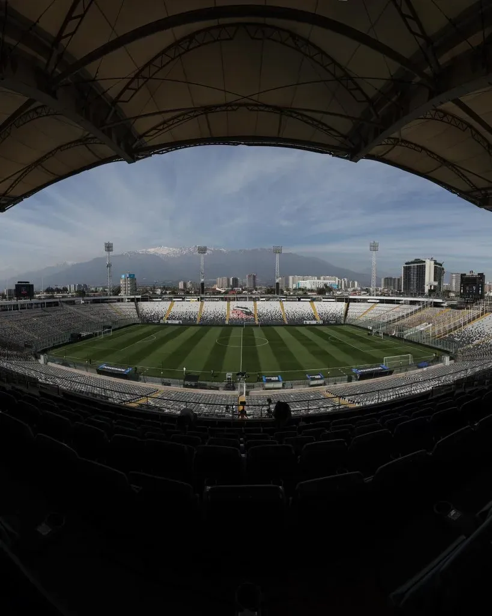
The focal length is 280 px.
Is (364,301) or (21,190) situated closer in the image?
(21,190)

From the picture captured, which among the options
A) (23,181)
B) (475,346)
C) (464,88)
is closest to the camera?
(464,88)

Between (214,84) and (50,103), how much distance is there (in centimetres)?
575

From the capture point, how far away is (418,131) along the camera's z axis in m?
12.6

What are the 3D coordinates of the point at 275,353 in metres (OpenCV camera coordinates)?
(3.80, 5.85, 35.53)

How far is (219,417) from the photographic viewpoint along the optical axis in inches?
424

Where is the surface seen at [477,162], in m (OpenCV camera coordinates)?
(11.62, -7.30, 13.80)

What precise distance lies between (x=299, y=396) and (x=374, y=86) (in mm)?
17384

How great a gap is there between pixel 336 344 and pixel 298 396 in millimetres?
22465

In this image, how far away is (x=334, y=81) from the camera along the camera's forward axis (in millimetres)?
10297

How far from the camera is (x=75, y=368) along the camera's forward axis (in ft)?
87.6

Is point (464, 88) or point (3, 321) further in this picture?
point (3, 321)

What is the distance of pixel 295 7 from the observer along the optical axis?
7.90m

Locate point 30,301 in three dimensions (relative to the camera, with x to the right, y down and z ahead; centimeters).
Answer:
(-4071, -131, 5212)

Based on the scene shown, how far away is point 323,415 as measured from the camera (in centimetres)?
930

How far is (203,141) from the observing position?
1395cm

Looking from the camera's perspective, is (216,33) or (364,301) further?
(364,301)

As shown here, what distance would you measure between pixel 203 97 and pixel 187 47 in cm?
202

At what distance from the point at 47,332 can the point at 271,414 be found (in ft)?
145

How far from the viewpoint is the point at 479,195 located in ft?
54.2

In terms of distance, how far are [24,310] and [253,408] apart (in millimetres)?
51556

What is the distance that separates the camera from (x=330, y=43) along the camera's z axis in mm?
8812

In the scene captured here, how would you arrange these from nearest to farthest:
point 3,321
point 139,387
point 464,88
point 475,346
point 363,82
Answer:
point 464,88
point 363,82
point 139,387
point 475,346
point 3,321
